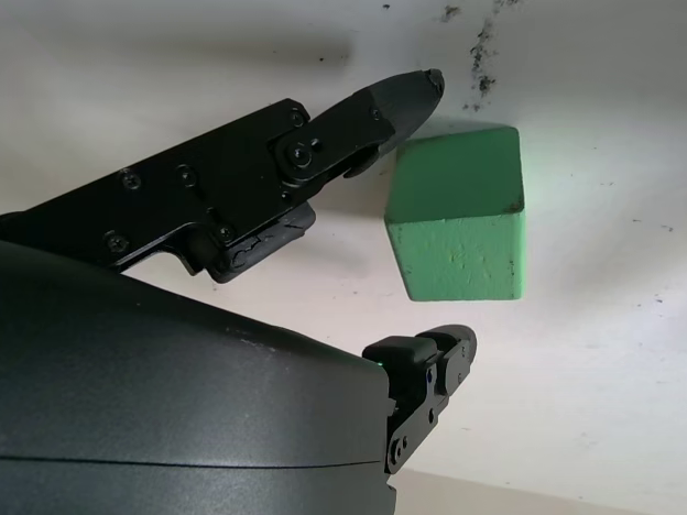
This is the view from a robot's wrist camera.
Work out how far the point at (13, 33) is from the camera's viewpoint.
about 0.182 metres
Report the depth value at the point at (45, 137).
about 0.225 metres
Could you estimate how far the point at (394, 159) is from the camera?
about 0.188 metres
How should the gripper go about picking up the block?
Position the open fingers on opposite sides of the block, then close them gently.
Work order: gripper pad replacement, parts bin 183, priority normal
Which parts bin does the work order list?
Parts bin 183
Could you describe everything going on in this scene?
A black robotic gripper reaches in from the left with its two fingers spread apart. Near the fingertips, a green block rests on a whitish surface. The surface has dark specks and smudges scattered over it.
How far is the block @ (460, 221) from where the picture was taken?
about 0.144 metres
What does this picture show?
It shows a black two-fingered gripper open next to a green block on a pale, marked surface.
